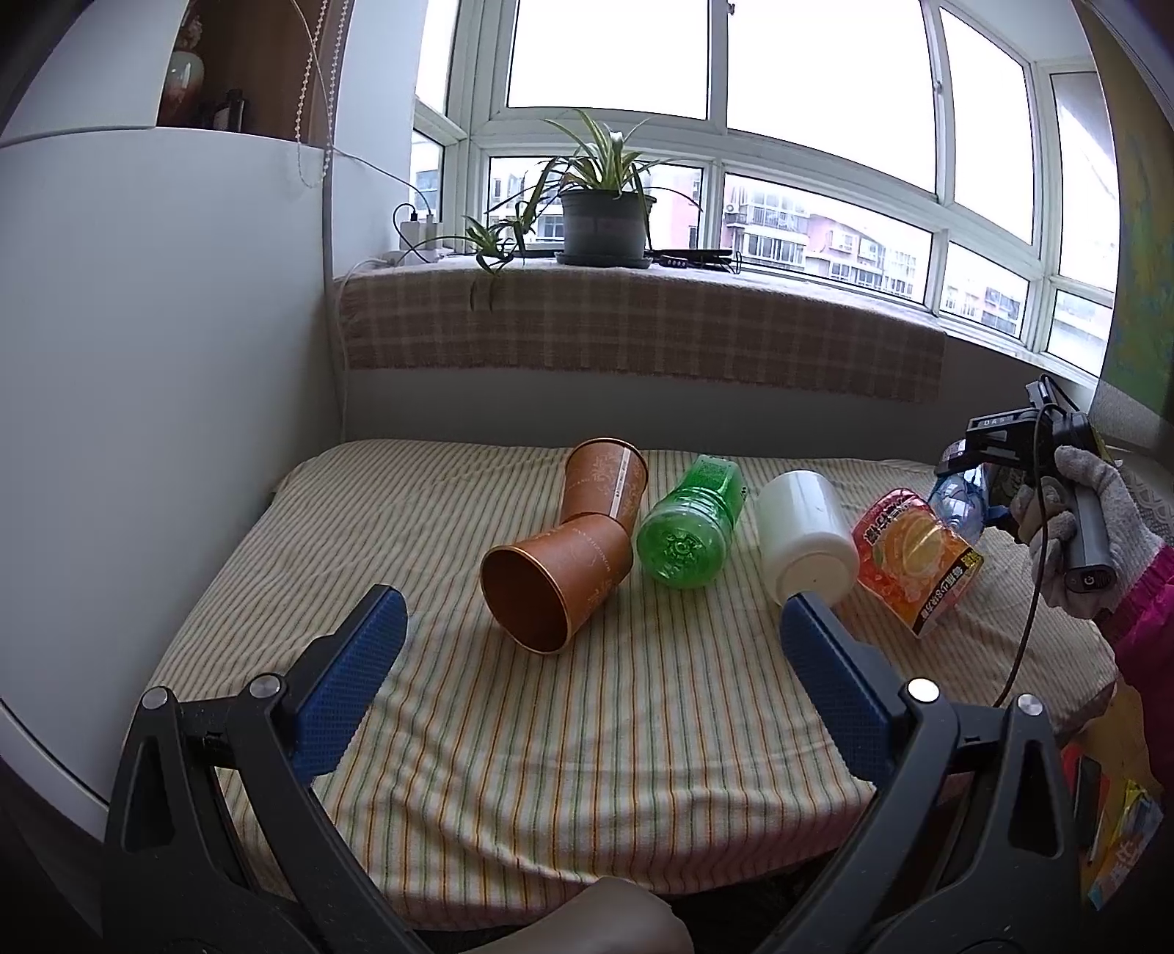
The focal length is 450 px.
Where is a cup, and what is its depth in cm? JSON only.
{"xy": [593, 548], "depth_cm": 27.6}
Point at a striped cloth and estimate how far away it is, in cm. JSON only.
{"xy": [666, 753], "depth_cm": 20.5}
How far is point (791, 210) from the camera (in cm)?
115.2
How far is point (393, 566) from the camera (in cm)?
32.3
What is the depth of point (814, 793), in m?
0.173
